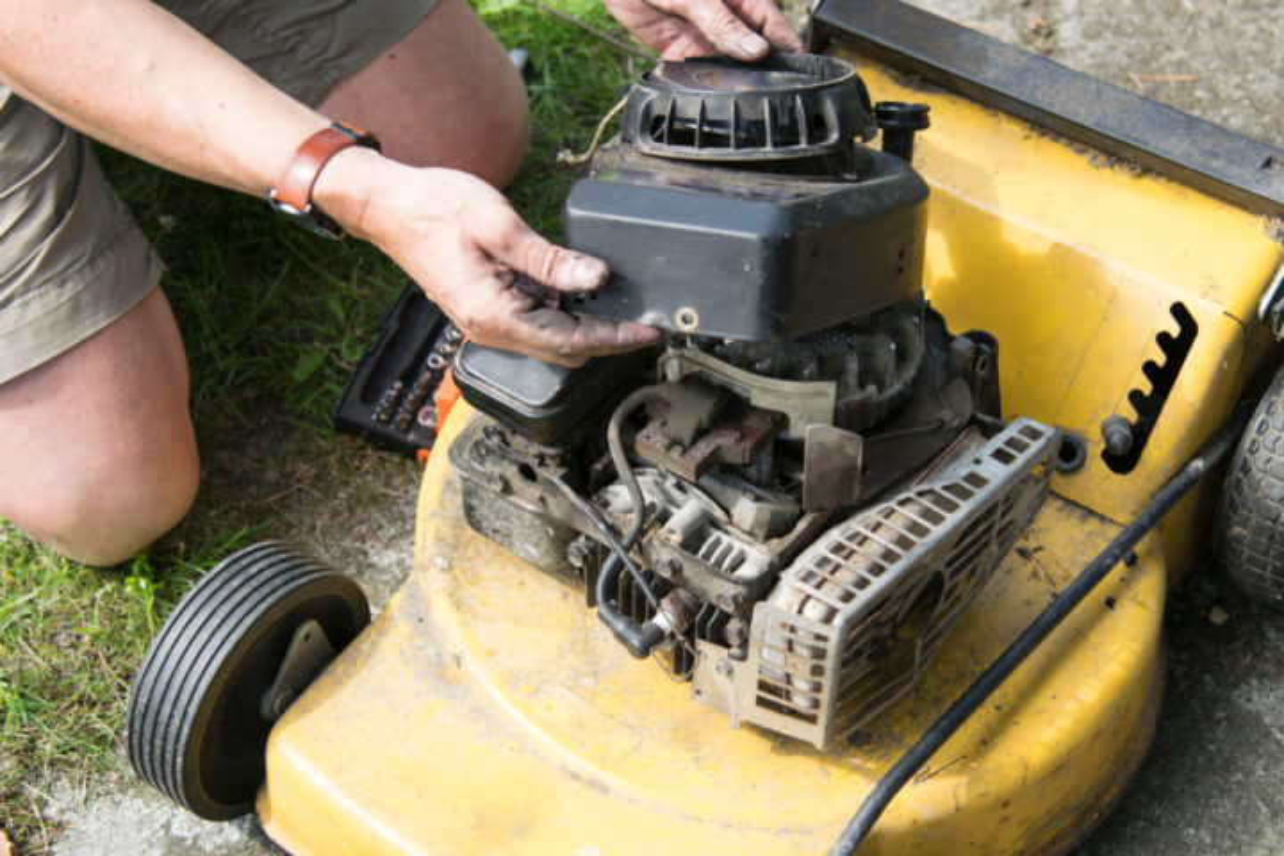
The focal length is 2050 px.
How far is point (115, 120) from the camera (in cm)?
140.6
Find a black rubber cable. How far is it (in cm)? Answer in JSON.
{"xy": [610, 569], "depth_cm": 132.6}
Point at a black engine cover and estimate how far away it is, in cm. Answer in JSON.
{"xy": [748, 243], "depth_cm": 119.9}
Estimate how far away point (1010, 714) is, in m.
1.36
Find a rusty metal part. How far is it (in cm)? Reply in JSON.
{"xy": [710, 443], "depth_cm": 130.1}
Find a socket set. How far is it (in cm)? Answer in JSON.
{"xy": [400, 377], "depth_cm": 180.8}
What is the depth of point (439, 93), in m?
1.86
